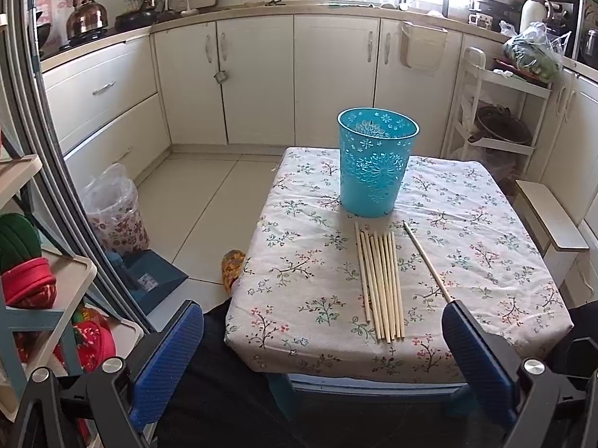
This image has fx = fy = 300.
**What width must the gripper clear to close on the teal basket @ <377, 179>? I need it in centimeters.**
11 cm

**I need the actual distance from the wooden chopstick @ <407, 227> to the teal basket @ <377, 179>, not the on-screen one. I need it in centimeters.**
10 cm

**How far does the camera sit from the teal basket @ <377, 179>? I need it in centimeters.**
46 cm

